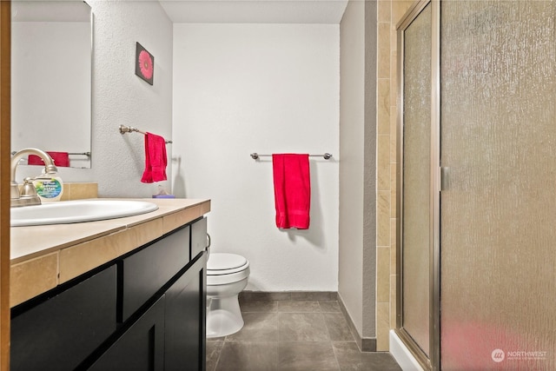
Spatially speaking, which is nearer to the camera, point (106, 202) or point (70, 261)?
point (70, 261)

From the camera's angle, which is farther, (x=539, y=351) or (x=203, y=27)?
(x=203, y=27)

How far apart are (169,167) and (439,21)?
1927 millimetres

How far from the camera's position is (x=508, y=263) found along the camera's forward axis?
0.84m

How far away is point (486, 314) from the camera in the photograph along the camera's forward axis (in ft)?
3.02

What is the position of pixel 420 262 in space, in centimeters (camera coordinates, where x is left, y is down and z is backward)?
(-67, 36, -136)

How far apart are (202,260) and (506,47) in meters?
1.25

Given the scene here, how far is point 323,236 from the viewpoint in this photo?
2279mm

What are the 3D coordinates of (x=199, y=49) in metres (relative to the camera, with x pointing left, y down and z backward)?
(0.62, -1.07, -2.26)

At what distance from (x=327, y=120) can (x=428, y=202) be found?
1171mm

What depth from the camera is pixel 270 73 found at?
226 centimetres

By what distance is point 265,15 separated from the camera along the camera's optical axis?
7.02 ft

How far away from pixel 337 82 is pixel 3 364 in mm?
2346

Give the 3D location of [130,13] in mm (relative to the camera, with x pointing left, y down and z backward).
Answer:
(846, -989, -1659)

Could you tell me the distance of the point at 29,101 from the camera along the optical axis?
99 cm

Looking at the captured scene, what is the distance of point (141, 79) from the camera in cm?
178

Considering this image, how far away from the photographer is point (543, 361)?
733 millimetres

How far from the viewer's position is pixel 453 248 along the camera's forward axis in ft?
3.64

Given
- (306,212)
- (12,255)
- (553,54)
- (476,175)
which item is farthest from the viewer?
(306,212)

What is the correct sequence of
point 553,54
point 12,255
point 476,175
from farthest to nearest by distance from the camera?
point 476,175
point 553,54
point 12,255

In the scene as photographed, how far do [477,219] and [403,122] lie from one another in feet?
2.36

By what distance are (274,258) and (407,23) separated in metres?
1.75

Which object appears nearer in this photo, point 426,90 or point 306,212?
point 426,90
